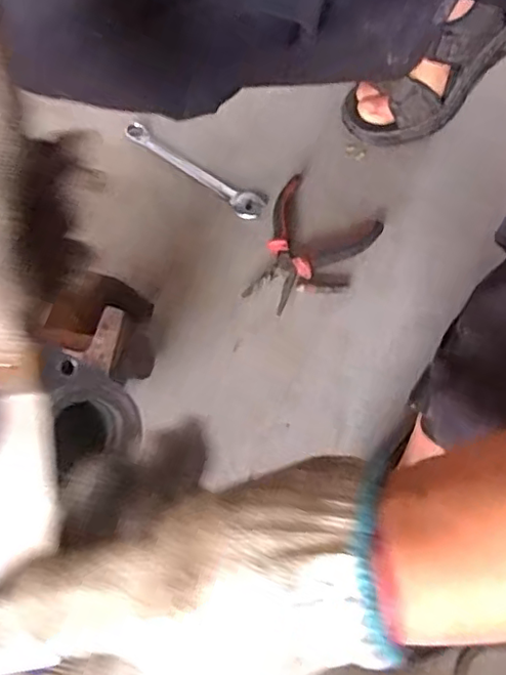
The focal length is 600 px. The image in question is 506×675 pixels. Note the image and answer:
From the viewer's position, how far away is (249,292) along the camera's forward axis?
52.7 centimetres

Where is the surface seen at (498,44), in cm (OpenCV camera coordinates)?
(25.4, -30.3, 57.0)

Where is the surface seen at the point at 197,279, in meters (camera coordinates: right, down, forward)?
(-0.048, -0.055, 0.539)

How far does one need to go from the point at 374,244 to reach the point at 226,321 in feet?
0.530

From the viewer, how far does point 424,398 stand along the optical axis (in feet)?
1.296

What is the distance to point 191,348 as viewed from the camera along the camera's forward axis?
50.6 centimetres

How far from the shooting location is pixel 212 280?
540 mm

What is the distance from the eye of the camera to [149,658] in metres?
0.204

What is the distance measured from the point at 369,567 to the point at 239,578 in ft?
0.128

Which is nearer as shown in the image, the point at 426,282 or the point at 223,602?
the point at 223,602

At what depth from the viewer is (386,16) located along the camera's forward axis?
48.9cm

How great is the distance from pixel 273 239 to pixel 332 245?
5.6 centimetres

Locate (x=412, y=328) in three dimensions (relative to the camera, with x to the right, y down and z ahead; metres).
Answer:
(0.140, -0.011, 0.519)

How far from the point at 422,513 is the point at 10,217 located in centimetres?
16.6

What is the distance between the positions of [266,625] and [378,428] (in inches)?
11.63

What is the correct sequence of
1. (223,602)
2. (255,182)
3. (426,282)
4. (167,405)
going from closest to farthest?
1. (223,602)
2. (167,405)
3. (426,282)
4. (255,182)

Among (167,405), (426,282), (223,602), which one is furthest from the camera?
(426,282)

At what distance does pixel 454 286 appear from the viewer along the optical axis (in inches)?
21.59

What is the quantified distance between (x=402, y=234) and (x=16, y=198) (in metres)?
0.432

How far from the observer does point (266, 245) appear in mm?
556

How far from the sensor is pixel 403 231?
0.572 m

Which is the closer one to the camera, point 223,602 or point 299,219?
point 223,602

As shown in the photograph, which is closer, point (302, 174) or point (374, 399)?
point (374, 399)
